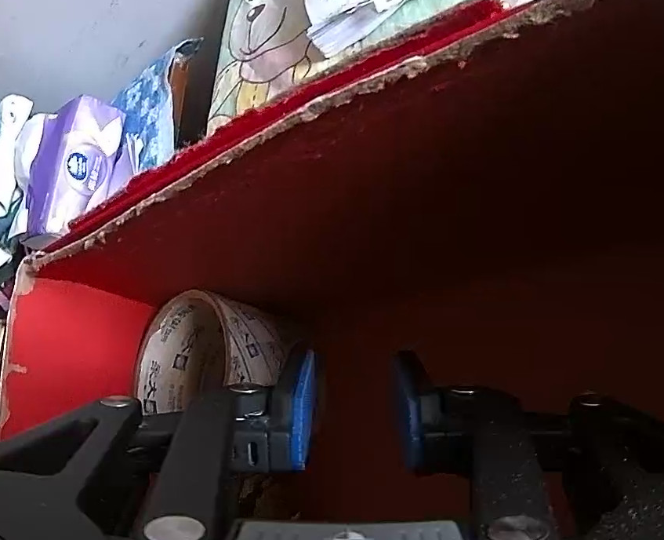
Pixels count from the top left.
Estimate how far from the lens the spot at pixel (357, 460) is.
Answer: 24.5 centimetres
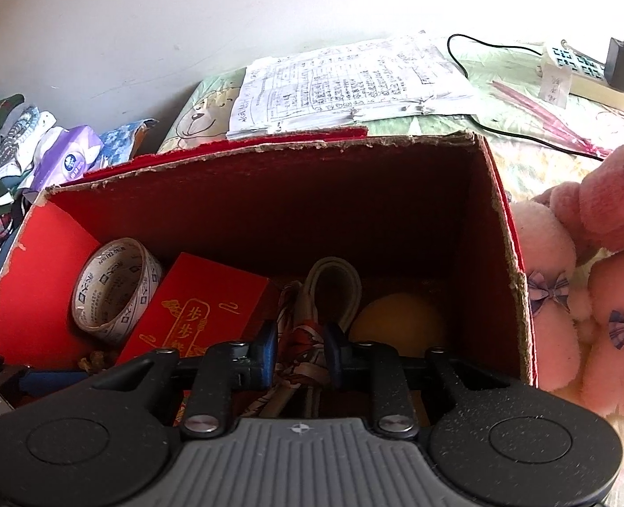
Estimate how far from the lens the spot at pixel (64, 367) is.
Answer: 19.8 centimetres
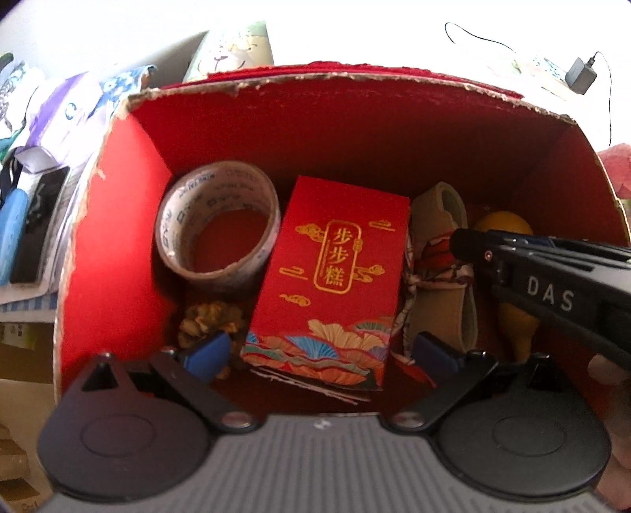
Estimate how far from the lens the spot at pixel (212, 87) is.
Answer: 11.8 centimetres
